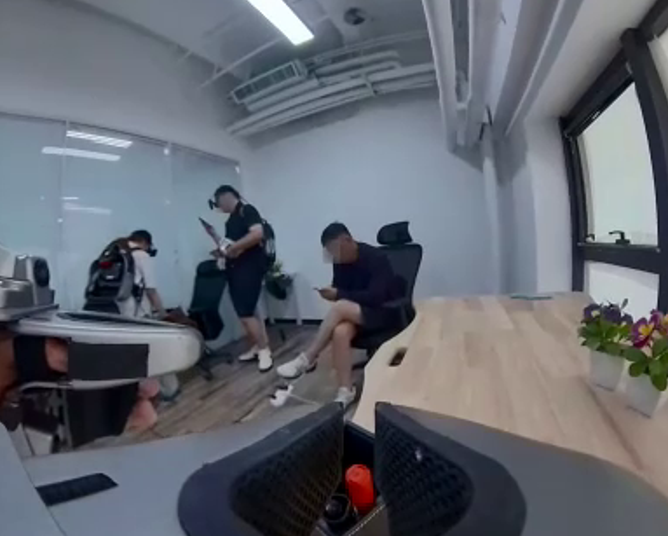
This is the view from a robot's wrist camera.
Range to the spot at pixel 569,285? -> The camera is 133.0 centimetres from the spot at pixel 569,285.
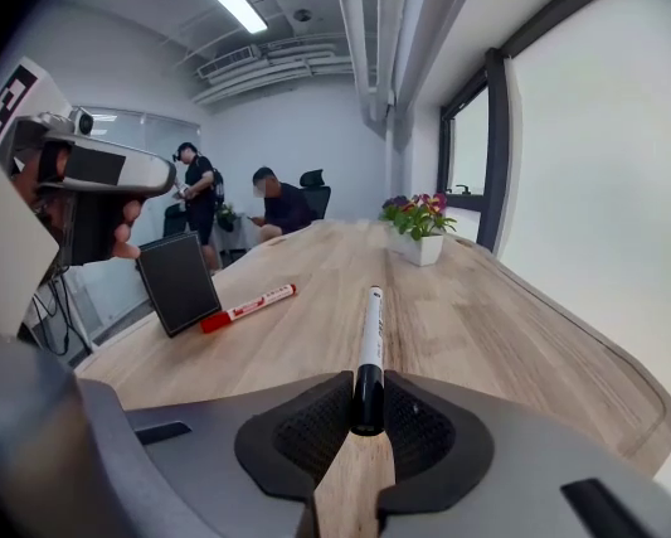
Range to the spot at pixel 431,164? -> The camera is 149.1 centimetres from the spot at pixel 431,164.
